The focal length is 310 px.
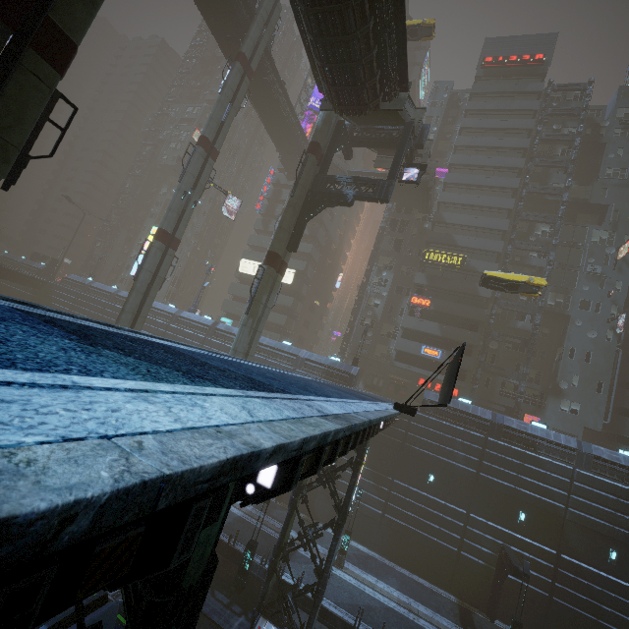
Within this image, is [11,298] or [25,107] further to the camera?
[25,107]

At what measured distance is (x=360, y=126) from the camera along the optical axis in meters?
26.3

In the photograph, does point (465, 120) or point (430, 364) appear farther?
point (465, 120)

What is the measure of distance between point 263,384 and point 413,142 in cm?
2517

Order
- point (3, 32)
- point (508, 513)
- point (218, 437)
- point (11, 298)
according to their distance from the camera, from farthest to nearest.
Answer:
point (508, 513), point (3, 32), point (11, 298), point (218, 437)

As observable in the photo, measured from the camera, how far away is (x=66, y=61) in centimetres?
916

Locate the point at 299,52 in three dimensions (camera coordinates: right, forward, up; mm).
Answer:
(-3790, 78250, 65168)

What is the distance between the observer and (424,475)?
86.9ft

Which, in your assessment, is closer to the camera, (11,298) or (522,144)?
(11,298)

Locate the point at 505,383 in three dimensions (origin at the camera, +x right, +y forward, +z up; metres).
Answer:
(23.08, 37.97, -8.36)

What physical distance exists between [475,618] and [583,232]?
42.0 m

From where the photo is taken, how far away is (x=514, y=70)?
145 ft

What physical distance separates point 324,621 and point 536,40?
68.9 m

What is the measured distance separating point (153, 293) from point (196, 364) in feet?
82.3

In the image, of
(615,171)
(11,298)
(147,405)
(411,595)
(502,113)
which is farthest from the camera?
(502,113)

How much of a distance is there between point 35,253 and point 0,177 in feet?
214

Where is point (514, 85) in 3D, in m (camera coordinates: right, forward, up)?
(27.76, 43.66, 31.72)

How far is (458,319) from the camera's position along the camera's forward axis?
38062mm

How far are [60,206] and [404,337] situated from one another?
8891 centimetres

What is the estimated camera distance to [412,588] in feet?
75.1

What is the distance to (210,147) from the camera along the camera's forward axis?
27.8m

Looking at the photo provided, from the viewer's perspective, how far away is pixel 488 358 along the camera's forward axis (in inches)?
1511

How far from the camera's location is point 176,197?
1028 inches
